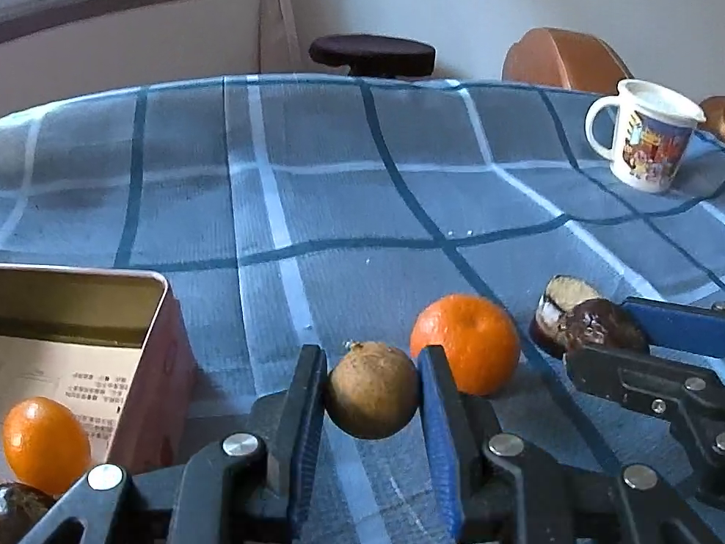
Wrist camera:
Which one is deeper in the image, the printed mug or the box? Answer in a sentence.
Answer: That would be the printed mug.
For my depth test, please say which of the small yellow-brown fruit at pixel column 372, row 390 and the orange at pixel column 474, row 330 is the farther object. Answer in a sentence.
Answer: That's the orange.
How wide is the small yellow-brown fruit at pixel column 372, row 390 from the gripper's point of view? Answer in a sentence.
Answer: It's about 2.2 centimeters across.
